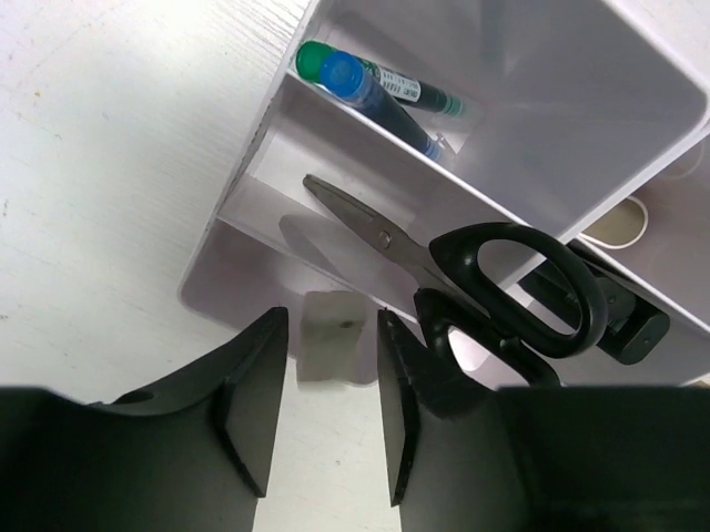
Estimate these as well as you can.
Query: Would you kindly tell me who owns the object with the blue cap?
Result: Sorry, the photo can't show that.
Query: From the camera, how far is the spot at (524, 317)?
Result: About 5 inches
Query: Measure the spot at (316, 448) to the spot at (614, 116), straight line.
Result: About 10 inches
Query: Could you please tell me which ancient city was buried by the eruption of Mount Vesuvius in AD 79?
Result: The Roman city of Pompeii was buried by that eruption, as was nearby Herculaneum.
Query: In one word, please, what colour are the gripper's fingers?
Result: Black
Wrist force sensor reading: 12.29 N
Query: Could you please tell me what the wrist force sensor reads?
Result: It reads 12.29 N.
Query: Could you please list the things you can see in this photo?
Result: I can see a pair of scissors, a green-capped marker, a blue-capped marker, a pale organizer with compartments, a small whitish block, a dark object at the right and the gripper's fingers.
